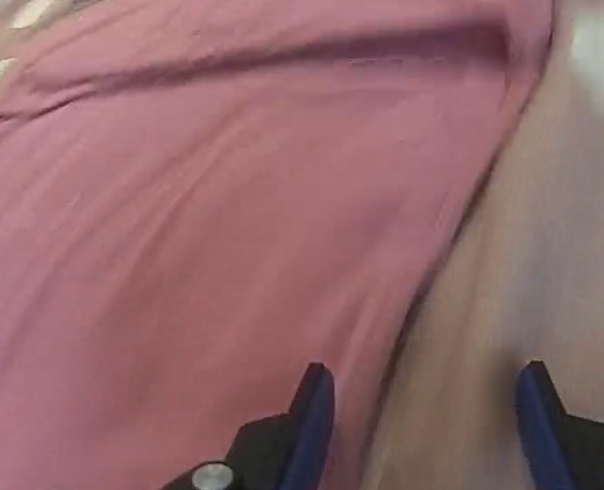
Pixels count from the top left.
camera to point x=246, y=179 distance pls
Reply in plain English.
In this image, the depth of point x=246, y=179 is roughly 205 mm.

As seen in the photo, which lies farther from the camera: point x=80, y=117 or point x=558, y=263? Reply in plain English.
Between point x=80, y=117 and point x=558, y=263, the greater distance from the camera belongs to point x=80, y=117.

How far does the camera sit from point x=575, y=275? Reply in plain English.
Along the camera's viewing axis, point x=575, y=275 is 125 mm out.

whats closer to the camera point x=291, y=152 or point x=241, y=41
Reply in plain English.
Comparing how far point x=291, y=152 and point x=241, y=41 are from the camera, the nearer is point x=291, y=152.

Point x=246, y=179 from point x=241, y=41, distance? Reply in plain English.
From point x=246, y=179 to point x=241, y=41 it is 114 mm.

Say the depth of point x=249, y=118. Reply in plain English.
The distance from the camera to point x=249, y=118 is 232 mm.

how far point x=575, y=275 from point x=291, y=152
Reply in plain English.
The distance from point x=575, y=275 to point x=291, y=152 is 115 mm.

